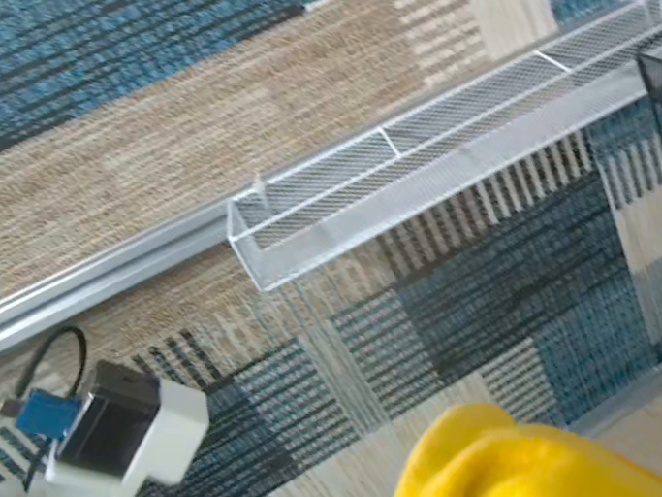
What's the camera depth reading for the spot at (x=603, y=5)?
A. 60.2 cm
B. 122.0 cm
A. 60.2 cm

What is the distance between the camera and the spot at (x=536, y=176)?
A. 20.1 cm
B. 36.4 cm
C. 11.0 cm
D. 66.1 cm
D. 66.1 cm

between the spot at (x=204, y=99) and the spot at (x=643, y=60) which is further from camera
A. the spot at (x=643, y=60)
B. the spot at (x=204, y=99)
B. the spot at (x=204, y=99)

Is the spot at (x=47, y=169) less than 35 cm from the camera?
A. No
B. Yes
A. No

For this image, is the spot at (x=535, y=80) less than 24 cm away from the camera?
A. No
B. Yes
A. No

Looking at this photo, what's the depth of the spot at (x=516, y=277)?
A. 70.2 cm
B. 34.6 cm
A. 70.2 cm

